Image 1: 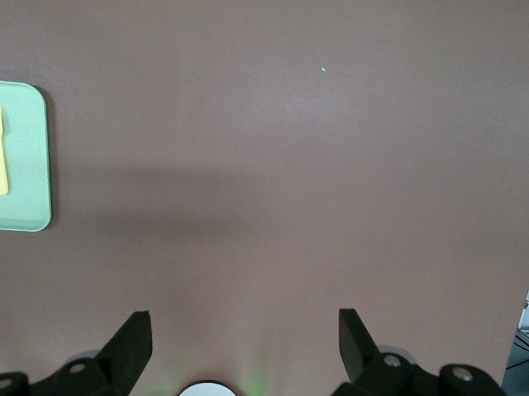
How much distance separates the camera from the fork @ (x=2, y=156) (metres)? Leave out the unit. 0.570
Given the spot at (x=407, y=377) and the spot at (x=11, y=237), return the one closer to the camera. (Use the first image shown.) spot at (x=407, y=377)
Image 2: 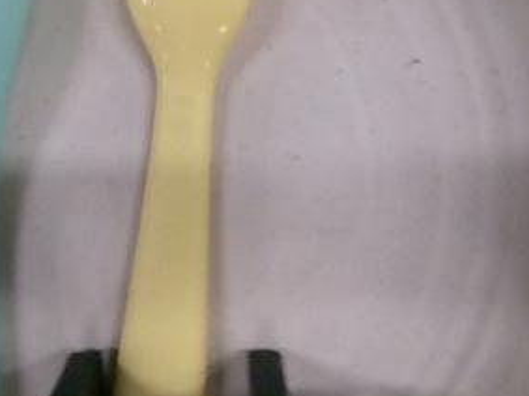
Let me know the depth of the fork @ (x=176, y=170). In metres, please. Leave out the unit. 0.150
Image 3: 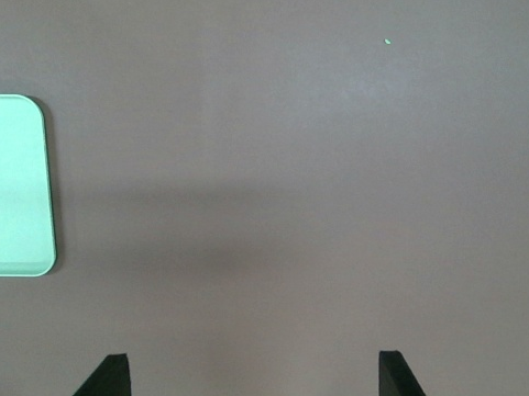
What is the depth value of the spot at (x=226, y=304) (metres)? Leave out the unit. 0.651
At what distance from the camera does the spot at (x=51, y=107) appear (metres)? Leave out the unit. 0.615
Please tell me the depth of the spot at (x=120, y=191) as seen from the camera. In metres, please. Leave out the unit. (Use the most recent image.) 0.630
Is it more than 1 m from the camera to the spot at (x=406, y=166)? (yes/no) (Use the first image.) No.
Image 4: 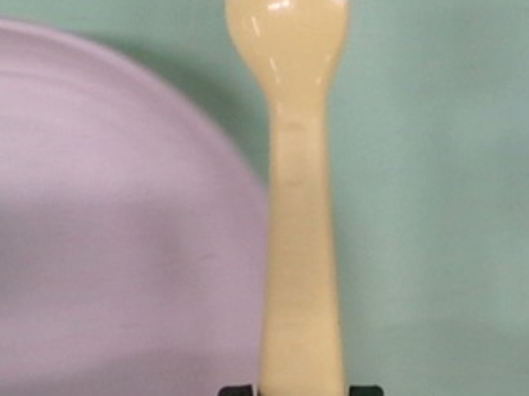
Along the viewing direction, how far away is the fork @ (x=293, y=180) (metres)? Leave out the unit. 0.155
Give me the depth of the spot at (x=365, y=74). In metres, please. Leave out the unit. 0.224
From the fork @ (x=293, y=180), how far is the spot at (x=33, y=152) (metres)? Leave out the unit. 0.109
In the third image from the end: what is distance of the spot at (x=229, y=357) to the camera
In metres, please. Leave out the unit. 0.160
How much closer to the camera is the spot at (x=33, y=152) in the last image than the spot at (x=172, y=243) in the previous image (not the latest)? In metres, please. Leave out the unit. 0.407
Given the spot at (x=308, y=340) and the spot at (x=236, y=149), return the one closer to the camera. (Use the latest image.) spot at (x=308, y=340)
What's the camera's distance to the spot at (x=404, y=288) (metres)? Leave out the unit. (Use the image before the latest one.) 0.630
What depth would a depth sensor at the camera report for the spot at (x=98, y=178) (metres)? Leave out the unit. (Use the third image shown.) 0.629
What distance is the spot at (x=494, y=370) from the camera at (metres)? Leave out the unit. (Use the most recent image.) 0.228
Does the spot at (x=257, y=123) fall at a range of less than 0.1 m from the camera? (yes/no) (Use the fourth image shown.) No.
